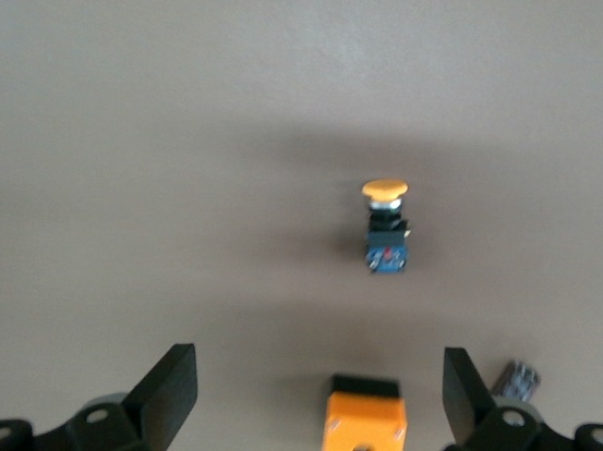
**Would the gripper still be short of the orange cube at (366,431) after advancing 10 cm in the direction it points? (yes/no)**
yes

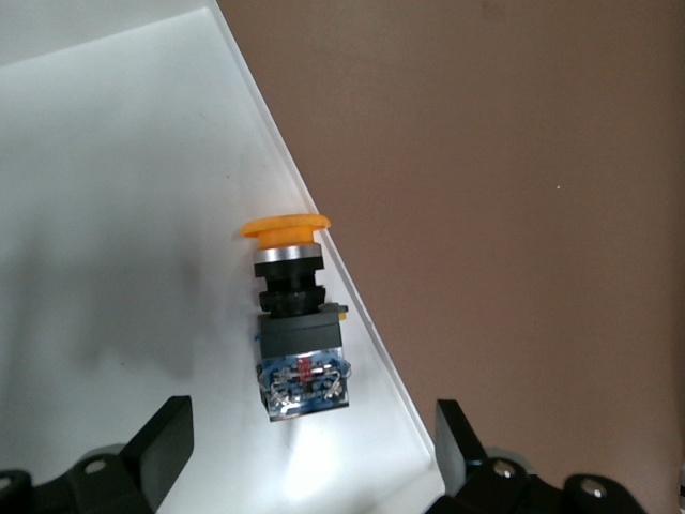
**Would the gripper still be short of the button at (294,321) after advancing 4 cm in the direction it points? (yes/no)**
no

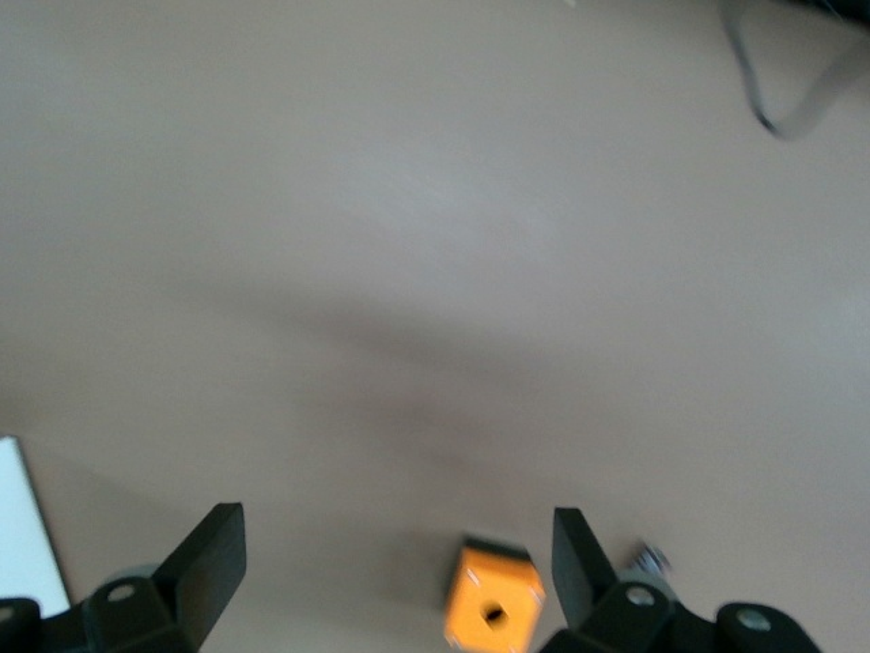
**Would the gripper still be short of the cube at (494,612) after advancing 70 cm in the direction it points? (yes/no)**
no

